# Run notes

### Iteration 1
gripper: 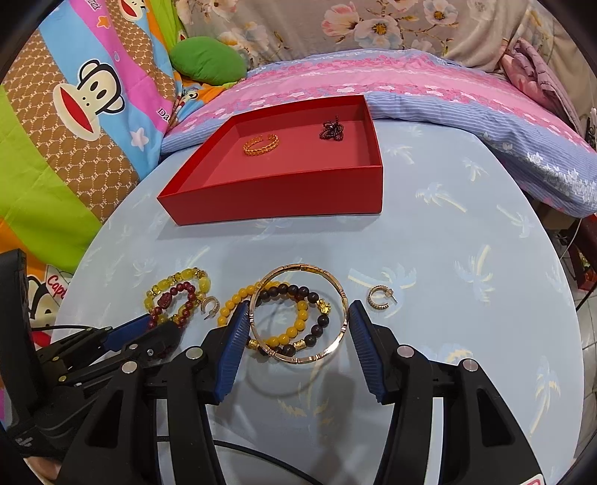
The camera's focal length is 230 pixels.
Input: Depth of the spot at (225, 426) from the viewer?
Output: It's about 11.8 cm away.
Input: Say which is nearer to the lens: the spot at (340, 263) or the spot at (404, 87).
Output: Going with the spot at (340, 263).
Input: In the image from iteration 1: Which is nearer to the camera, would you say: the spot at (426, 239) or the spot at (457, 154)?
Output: The spot at (426, 239) is closer to the camera.
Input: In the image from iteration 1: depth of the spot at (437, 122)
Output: Looks like 29.0 cm.

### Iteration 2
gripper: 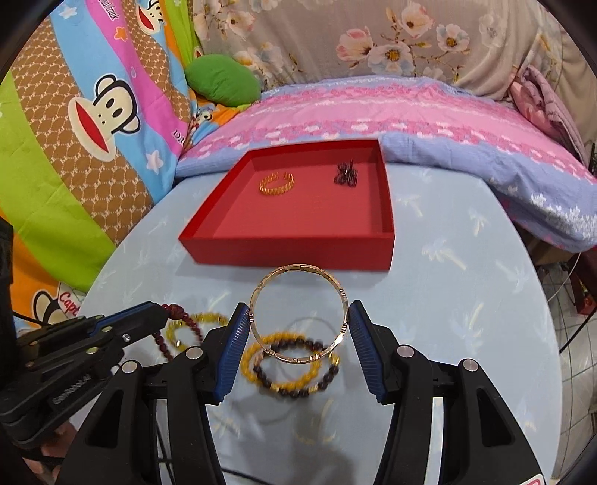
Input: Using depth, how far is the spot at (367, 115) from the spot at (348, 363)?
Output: Just about 54.5 cm.
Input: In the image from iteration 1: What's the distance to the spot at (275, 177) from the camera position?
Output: Around 18.5 cm.
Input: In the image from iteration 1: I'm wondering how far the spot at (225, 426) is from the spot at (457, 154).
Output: Somewhere around 38.1 cm.
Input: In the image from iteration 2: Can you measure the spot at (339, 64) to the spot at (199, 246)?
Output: I'd say 108.5 cm.
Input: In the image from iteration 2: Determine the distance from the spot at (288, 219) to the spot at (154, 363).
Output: Approximately 25.0 cm.
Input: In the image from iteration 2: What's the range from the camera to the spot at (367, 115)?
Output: Somewhere near 48.4 cm.
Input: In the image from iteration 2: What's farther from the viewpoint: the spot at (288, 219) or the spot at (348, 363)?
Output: The spot at (288, 219), it's more distant.
